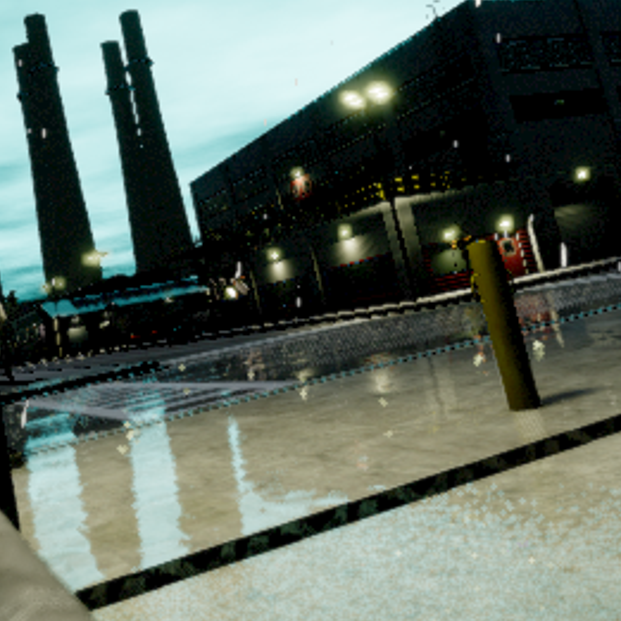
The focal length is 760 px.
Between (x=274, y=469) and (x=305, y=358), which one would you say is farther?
(x=305, y=358)

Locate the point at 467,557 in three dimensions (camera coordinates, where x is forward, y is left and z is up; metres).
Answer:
(3.42, -0.59, -0.97)

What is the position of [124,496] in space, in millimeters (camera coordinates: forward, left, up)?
(5185, 1283, -1229)

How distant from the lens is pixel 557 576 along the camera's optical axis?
3.10 metres

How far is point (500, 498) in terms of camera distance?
4.17 metres

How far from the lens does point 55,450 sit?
8021 millimetres

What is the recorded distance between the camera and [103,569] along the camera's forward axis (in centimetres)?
364

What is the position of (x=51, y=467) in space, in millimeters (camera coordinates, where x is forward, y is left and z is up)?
(6953, 2426, -1435)

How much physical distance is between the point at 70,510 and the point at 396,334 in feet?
51.8

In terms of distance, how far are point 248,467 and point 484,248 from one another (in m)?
2.27

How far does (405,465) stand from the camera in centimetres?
474

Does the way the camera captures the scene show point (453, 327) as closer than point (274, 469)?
No

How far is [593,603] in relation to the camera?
112 inches

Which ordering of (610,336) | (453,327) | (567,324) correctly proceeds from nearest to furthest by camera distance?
(610,336) < (567,324) < (453,327)

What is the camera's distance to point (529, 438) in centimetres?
489

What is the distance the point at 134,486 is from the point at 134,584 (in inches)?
77.4

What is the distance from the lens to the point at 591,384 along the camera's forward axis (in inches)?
251

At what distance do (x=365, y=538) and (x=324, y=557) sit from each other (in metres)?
0.27

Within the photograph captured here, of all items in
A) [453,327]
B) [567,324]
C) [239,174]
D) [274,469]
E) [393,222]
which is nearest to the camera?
[274,469]

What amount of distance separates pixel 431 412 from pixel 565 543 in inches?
115

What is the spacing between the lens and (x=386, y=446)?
5.37m

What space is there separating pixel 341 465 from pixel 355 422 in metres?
1.50

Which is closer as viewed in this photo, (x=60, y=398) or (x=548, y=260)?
(x=60, y=398)
